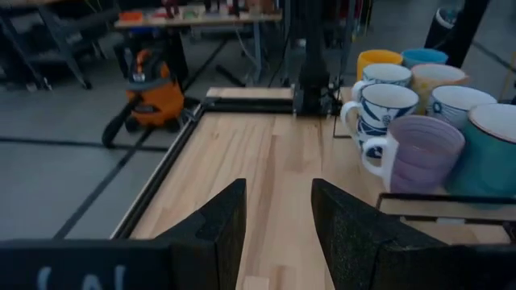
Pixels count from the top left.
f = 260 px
With an aperture of 20 centimetres, is the gripper wide enough for the purple mug at (422, 144)? Answer: yes
what move in the camera's directions, left/right, up/down and forward/back, gets the blue-flowered mug at (391, 73) to where the blue-patterned mug at (389, 101) is? (in cm) Round it. Answer: left 4 centimetres / down 6 centimetres / back 7 centimetres
where is the blue-patterned mug at (389, 101) relative to the yellow-patterned mug at (432, 75) in camera left/right, up/down, forward/back terms? (in cm) Round it. Answer: left 11 centimetres / down 6 centimetres / back 6 centimetres
In camera terms, the target is the handle at (376, 141): what left/right, up/down and forward/back move should the blue-patterned mug at (389, 101) make to get there? (in cm) Round it. Answer: left 4 centimetres / down 6 centimetres / back 5 centimetres
To drag the yellow-patterned mug at (432, 75) across to the purple mug at (422, 144), does it go up or down in the image? Answer: down
